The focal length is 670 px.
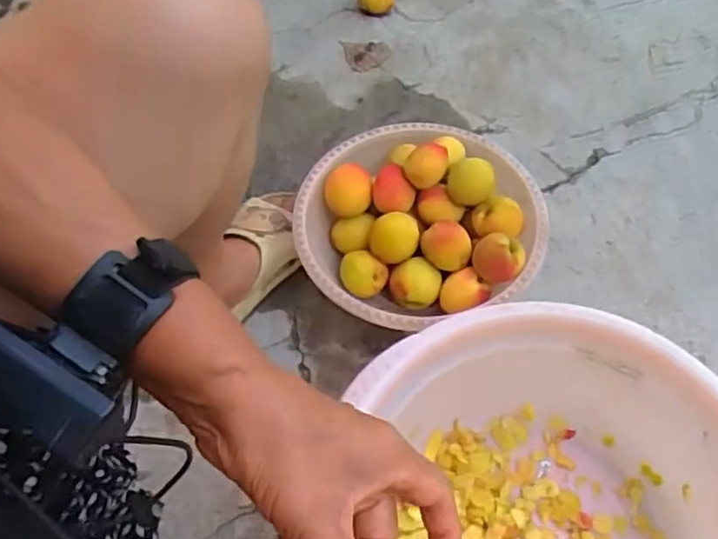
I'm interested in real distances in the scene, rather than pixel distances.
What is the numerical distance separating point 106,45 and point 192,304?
14.2 centimetres

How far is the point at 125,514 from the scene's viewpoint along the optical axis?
0.588 metres

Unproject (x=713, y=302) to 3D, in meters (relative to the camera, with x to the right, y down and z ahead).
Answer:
(0.414, 0.039, 0.755)

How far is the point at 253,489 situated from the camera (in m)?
0.298

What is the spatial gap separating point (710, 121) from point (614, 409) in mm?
505

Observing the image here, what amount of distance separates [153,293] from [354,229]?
47.7 centimetres

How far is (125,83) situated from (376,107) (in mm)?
617

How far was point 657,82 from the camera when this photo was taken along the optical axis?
37.69 inches

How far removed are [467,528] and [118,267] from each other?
17.79 inches

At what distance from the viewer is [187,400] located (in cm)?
30.7

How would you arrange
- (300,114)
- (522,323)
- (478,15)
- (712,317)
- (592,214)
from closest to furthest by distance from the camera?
(522,323), (712,317), (592,214), (300,114), (478,15)

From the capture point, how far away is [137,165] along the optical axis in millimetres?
381

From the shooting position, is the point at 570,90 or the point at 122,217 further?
the point at 570,90

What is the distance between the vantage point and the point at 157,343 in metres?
0.302

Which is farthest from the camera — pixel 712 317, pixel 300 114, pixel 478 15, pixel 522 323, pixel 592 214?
pixel 478 15

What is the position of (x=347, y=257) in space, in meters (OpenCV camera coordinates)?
(-0.012, -0.014, 0.752)

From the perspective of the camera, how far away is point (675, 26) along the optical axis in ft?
3.336

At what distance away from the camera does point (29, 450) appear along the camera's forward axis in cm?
42.8

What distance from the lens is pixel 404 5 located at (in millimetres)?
1048

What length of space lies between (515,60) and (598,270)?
1.237 ft

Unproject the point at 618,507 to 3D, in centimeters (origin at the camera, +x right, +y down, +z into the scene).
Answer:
(24.9, 22.7, 64.0)

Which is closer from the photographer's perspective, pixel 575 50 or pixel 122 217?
pixel 122 217

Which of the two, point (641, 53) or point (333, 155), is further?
point (641, 53)
